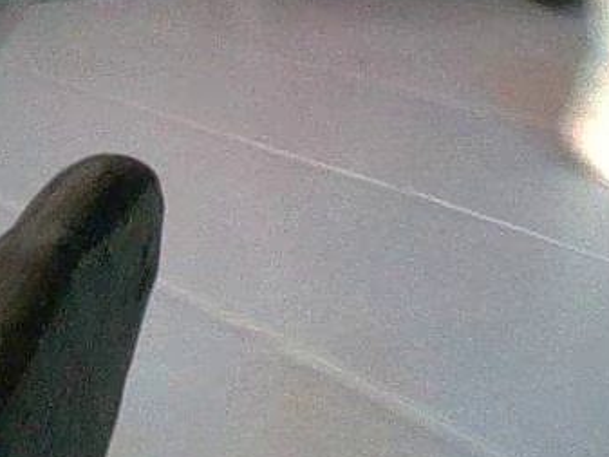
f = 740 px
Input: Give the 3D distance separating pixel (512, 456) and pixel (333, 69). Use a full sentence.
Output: distance from pixel (512, 456) to pixel (333, 69) is roughly 32.6cm
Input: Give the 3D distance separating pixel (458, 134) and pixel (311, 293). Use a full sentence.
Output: distance from pixel (458, 134) to pixel (311, 293) is roughly 15.5cm
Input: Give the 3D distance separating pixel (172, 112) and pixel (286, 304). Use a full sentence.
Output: distance from pixel (172, 112) to pixel (286, 304) is roughly 19.9cm
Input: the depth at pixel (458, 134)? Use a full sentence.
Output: Pixel (458, 134) lies at roughly 39.0cm from the camera.
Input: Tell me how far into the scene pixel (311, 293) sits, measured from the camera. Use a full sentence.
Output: From the viewpoint of this photo, pixel (311, 293) is 27.9cm away.
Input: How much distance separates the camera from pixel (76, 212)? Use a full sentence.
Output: Pixel (76, 212) sits 8.1cm from the camera.
